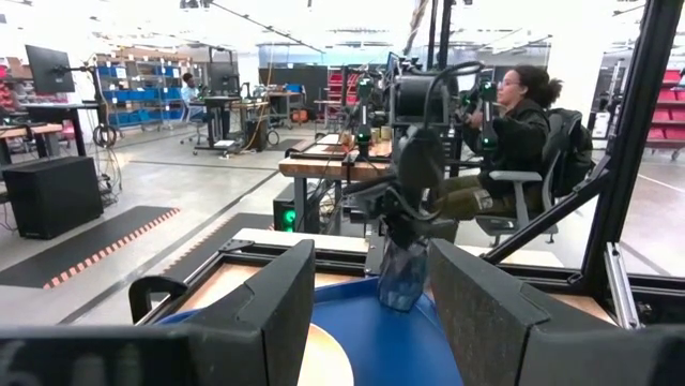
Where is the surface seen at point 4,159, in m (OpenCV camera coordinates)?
(-3.068, -0.328, 3.094)

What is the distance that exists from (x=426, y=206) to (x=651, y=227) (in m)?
3.76

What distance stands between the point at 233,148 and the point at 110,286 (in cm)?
373.7

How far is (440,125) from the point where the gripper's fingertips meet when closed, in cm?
38.5

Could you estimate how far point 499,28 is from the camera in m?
4.49

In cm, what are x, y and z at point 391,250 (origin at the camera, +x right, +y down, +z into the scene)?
(7.2, 8.5, 54.4)

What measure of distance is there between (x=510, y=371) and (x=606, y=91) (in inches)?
218.11

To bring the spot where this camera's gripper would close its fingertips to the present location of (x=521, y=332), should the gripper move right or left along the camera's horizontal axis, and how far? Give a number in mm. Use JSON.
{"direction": "right", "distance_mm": 21}

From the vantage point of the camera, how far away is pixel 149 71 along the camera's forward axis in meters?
5.29

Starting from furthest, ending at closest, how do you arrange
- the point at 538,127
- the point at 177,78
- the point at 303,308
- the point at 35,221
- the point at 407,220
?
1. the point at 177,78
2. the point at 35,221
3. the point at 538,127
4. the point at 407,220
5. the point at 303,308

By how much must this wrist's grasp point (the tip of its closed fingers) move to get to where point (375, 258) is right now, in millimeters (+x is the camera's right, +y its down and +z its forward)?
(51, 109, 595)

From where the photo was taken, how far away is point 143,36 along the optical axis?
5133mm

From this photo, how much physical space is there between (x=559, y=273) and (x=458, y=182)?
160.4 cm

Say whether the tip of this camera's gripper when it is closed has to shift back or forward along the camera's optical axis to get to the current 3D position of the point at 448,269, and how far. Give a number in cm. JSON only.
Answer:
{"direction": "back", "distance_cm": 2.0}

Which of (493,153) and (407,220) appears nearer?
(407,220)

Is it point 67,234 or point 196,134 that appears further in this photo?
point 196,134

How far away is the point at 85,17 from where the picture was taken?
435.7 centimetres

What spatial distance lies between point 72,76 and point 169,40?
2.12m

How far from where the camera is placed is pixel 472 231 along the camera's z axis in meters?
2.68

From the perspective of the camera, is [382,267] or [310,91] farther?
[310,91]

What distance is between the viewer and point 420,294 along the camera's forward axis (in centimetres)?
56.5

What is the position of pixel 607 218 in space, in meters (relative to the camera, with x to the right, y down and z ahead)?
(0.458, 0.039, 0.598)

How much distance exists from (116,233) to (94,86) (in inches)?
70.79

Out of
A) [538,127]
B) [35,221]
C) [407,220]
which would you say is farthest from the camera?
[35,221]

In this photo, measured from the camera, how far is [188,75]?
5.35m

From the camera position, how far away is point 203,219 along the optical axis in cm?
318.2

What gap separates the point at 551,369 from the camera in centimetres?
5.4
